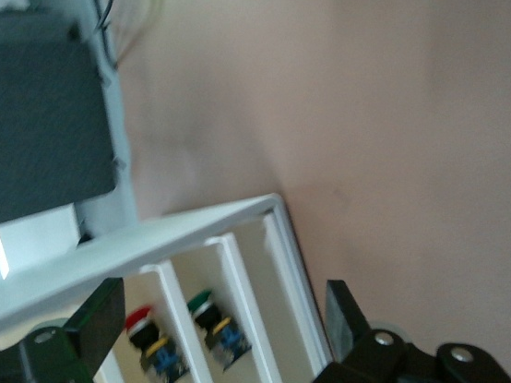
Does the red-capped button near column 145, row 336 lie left or right of the jaws? Return JSON. -> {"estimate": "left"}
how far sideways is the green-capped button near column 215, row 322 from the tool tip
[millimetres] Return JSON. Positive means left. -> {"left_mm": 24}
What up/down adjustment of the end effector, in its own frame, centers it on the red-capped button near column 145, row 336 in millimetres? Return JSON. Use signs: + is up. -> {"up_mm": -118}
State the up/down offset of the green-capped button near column 215, row 322 from the gripper's pointing line in the gripper's frame. [millimetres] Return JSON. Count up as positive. -> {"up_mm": -122}
